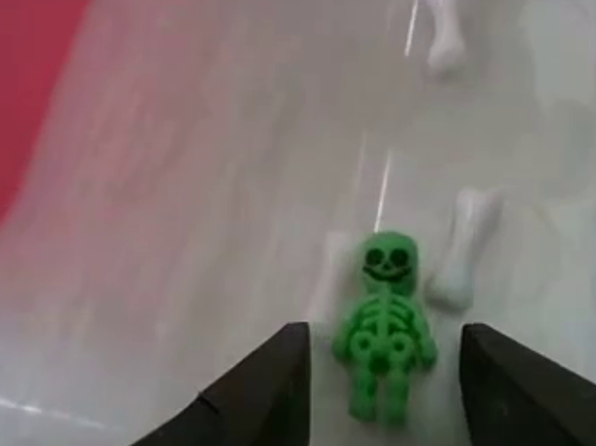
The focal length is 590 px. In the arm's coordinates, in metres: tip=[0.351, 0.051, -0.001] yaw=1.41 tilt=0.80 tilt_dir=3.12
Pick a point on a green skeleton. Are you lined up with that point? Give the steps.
Green skeleton: pixel (384, 324)
Spot straight below the gripper: (388, 349)
Error right in the picture: about 0.000 m
Error up in the picture: about 0.002 m
Picture right, in the arm's axes = (cos(yaw), sin(yaw)) = (cos(1.41), sin(1.41)) = (0.160, 0.987)
Picture up, in the arm's axes = (-sin(yaw), cos(yaw)) = (-0.987, 0.160)
Move = error right * picture right + error up * picture up = 0.000 * (0.160, 0.987) + 0.002 * (-0.987, 0.160) = (-0.002, 0.000) m
New position = tip + move = (0.351, 0.051) + (-0.002, 0.000) = (0.349, 0.051) m
Distance to move = sqrt((-0.002)^2 + 0.000^2) = 0.002 m
Lined up (within 0.02 m)? 0.002 < 0.02, so yes
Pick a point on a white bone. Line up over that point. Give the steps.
White bone: pixel (469, 247)
Spot straight below the gripper: (388, 349)
Error right in the picture: about 0.017 m
Error up in the picture: about 0.020 m
Picture right, in the arm's axes = (cos(yaw), sin(yaw)) = (cos(1.41), sin(1.41)) = (0.160, 0.987)
Picture up, in the arm's axes = (-sin(yaw), cos(yaw)) = (-0.987, 0.160)
Move = error right * picture right + error up * picture up = 0.017 * (0.160, 0.987) + 0.020 * (-0.987, 0.160) = (-0.017, 0.020) m
New position = tip + move = (0.351, 0.051) + (-0.017, 0.020) = (0.334, 0.071) m
Distance to move = sqrt((-0.017)^2 + 0.020^2) = 0.026 m
Lined up before moving (within 0.02 m)? 0.026 >= 0.02, so no
